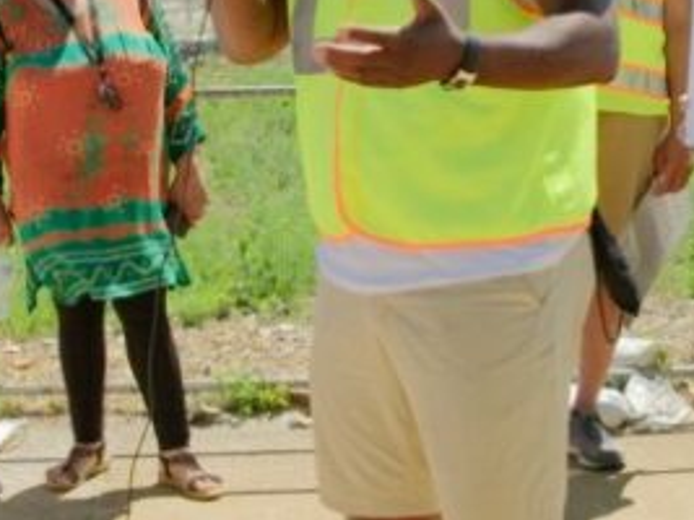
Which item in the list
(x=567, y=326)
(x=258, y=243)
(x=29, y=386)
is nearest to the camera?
(x=567, y=326)

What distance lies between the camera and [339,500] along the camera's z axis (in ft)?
10.6

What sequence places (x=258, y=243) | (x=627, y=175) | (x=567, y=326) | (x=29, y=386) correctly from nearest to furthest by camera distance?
(x=567, y=326), (x=627, y=175), (x=29, y=386), (x=258, y=243)

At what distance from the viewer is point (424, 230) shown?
2.94m

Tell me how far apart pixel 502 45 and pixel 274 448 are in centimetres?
374

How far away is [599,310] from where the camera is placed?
227 inches

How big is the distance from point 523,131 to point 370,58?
1.55 ft

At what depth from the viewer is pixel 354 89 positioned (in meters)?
3.02

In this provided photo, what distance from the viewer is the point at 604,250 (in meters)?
3.22

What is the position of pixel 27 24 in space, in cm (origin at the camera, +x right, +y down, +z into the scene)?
(-95, -70, 559)

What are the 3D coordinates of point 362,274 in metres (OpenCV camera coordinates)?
(0.03, 0.02, 3.07)

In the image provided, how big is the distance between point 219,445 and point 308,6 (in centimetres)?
337

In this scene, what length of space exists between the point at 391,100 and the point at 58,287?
2.94 m

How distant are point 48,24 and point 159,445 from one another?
132cm

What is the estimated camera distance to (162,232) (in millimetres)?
5769

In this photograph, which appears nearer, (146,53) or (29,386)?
(146,53)

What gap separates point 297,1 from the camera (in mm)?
3109

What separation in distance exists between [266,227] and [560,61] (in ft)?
22.8

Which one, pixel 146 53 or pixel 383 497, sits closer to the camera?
pixel 383 497

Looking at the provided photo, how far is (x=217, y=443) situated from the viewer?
6.31 m

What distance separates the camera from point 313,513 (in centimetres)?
550

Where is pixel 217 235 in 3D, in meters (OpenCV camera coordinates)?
(-0.66, -0.13, 9.66)

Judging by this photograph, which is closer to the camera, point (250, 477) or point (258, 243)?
point (250, 477)
